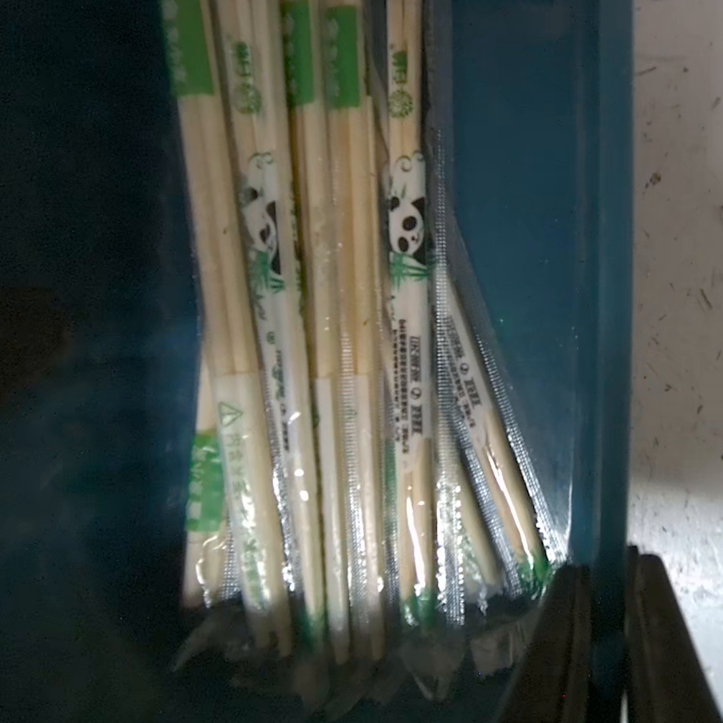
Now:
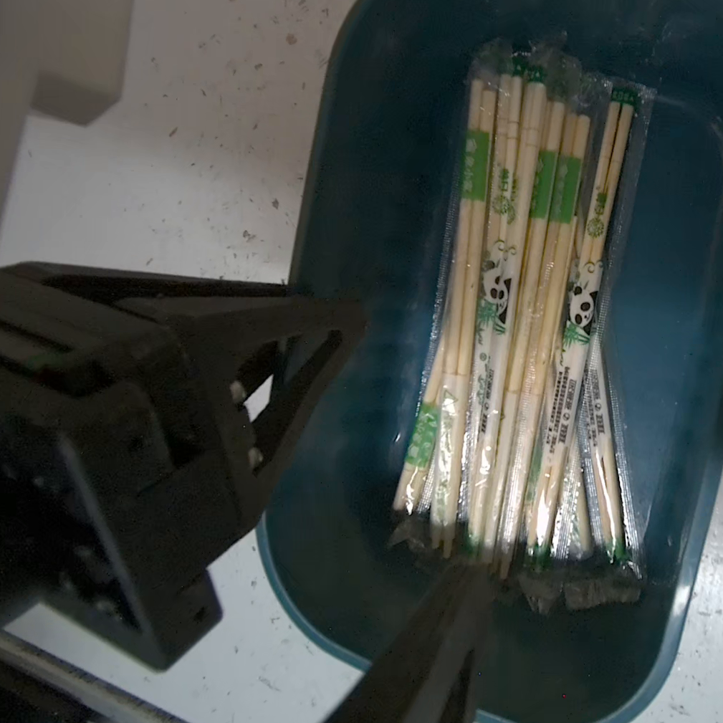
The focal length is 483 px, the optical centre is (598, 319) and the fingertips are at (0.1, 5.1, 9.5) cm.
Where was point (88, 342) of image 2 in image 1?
out of view
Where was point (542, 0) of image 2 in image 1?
out of view
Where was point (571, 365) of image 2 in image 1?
[407, 314]
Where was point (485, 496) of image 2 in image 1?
[315, 545]
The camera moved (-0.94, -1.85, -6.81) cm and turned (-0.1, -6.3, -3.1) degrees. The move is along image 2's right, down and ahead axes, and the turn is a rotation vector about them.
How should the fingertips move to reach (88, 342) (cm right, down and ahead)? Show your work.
Same point in image 1: out of view, so can't triangulate
Depth ≈ 10.1 cm
Right of the camera = (x - centre x) * depth / focal length = (88 - 598) * 10.1 / 483 = -10.7 cm
Down from the camera = (y - centre y) * depth / focal length = (342 - 319) * 10.1 / 483 = 0.5 cm
From the fingertips = (right, down, depth) - fingertips = (-10.7, 0.5, 10.1) - (0.1, 5.1, 9.5) = (-10.8, -4.6, 0.6) cm
Would the fingertips close on that exact spot? no
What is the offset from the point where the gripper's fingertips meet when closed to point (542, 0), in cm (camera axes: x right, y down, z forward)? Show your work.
Same point in image 1: out of view, so can't triangulate
Depth ≈ 17.5 cm
Right of the camera ≈ -2.0 cm
Down from the camera ≈ -10.8 cm
From the fingertips = (right, down, depth) - fingertips = (-2.0, -10.8, 17.5) - (0.1, 5.1, 9.5) = (-2.1, -15.9, 8.0) cm
Would the fingertips close on that exact spot? no
